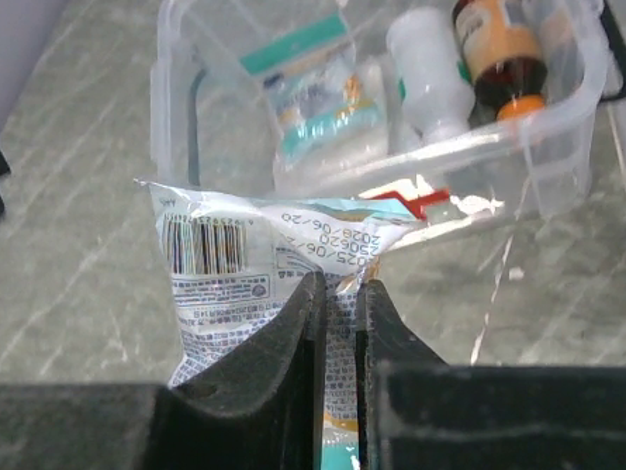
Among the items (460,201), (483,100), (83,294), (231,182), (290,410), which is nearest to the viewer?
(290,410)

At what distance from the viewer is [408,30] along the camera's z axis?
34.6 cm

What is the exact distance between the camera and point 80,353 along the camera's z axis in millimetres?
443

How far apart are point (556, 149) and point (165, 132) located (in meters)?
0.199

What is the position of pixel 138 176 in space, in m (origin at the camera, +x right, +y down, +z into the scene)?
(-0.143, -0.049, 0.473)

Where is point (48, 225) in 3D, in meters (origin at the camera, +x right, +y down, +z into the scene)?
(-0.228, -0.008, 0.502)

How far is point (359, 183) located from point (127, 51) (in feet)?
1.230

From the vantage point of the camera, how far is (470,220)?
0.338m

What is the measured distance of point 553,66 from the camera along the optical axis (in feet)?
1.011

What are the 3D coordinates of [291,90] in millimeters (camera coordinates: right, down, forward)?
(-14, -99, 382)

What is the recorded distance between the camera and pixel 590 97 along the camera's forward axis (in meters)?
0.207

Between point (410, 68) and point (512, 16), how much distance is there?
68mm

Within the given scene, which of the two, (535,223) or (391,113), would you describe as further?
(391,113)

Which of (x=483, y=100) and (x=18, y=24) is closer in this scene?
(x=483, y=100)

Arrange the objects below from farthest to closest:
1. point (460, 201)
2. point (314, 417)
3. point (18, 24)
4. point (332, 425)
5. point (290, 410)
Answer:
point (18, 24) → point (460, 201) → point (332, 425) → point (314, 417) → point (290, 410)

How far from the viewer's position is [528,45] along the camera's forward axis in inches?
12.07

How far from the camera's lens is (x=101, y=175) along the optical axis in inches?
19.39

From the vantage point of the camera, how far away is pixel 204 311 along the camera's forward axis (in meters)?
0.154

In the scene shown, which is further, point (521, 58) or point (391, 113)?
point (391, 113)

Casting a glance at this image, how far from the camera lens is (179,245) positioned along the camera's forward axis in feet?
0.493

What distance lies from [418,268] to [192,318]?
0.700 ft

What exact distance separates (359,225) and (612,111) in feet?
0.836

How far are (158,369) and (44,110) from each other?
0.985 feet
